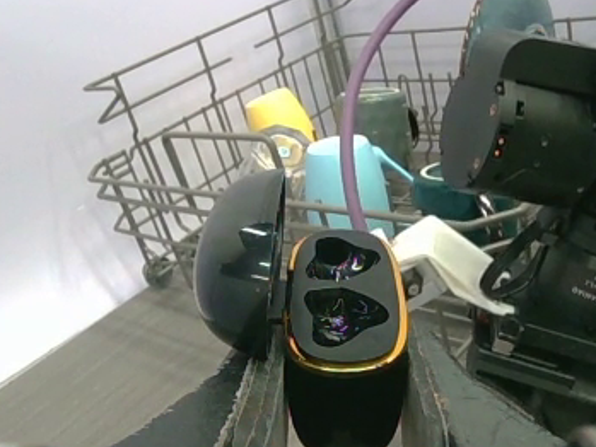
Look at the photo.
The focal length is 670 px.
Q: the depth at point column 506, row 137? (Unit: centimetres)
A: 25.5
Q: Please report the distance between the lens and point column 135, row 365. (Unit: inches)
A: 25.5
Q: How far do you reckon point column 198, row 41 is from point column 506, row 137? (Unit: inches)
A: 25.3
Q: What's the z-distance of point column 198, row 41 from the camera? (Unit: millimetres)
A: 837
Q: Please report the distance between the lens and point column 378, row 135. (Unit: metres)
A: 0.767
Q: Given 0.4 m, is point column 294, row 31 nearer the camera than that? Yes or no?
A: no
